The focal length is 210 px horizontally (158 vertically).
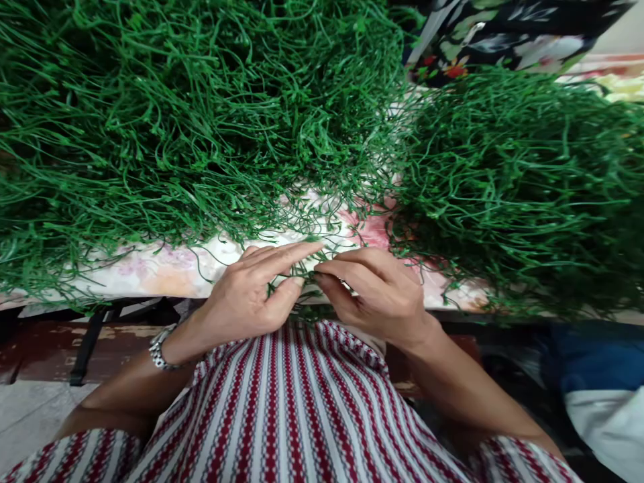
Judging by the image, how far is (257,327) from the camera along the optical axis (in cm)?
14.6

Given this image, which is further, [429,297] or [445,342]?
[429,297]

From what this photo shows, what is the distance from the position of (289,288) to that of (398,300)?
78mm

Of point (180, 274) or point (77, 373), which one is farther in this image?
point (77, 373)

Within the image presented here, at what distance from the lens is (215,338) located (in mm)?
152

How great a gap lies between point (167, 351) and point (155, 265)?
0.160 m

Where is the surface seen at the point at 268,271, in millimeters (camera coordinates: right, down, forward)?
(-40, 30, 154)

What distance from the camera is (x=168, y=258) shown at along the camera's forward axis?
0.263m

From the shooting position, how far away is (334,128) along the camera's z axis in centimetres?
27.6

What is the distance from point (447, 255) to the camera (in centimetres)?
30.5

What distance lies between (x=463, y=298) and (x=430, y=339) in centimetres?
13.0

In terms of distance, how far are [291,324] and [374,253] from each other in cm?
26.0

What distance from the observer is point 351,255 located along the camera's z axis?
178 millimetres

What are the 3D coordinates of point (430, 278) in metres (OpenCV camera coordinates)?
(0.135, 0.064, 0.311)

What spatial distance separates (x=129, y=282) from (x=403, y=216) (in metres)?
0.403

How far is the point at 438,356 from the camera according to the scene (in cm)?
21.2

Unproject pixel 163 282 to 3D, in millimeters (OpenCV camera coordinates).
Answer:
(-214, 76, 252)

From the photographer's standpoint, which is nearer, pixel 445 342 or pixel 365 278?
pixel 365 278

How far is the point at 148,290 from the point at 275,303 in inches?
8.52

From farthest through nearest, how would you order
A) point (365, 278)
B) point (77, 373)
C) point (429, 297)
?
point (77, 373) → point (429, 297) → point (365, 278)

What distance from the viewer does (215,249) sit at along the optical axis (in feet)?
0.907

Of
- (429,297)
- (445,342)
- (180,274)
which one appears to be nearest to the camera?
(445,342)

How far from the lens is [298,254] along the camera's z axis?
167mm
